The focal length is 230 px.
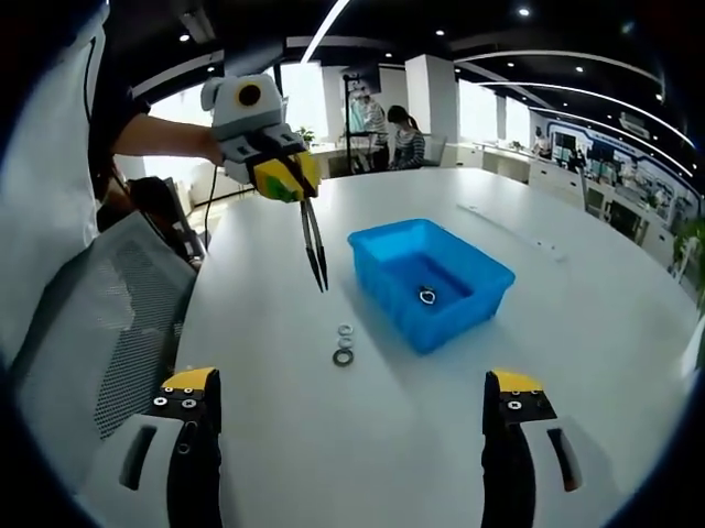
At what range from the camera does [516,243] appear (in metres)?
0.351

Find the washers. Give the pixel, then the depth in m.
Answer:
(344, 343), 0.212 m

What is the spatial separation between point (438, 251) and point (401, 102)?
15.418ft

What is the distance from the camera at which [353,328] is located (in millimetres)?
228

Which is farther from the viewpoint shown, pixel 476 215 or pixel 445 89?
pixel 445 89

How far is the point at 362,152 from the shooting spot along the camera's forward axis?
218.8cm

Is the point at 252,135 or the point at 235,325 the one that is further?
the point at 235,325

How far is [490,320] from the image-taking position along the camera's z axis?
0.706ft

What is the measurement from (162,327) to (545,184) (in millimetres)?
2861

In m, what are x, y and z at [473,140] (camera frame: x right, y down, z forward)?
(2.473, -2.706, 3.848)

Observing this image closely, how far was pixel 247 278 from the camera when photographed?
12.42 inches

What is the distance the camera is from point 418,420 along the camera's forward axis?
0.141 m

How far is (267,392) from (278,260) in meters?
0.226

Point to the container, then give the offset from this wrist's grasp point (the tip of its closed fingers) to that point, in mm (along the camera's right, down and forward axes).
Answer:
(463,312), offset (85, -26, 49)

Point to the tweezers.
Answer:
(313,241)

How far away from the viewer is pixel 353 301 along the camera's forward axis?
0.859 ft

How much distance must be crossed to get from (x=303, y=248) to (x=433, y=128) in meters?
4.212

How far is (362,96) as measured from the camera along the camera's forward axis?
1.599m

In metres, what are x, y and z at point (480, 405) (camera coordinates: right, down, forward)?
(0.100, 0.108, 0.142)
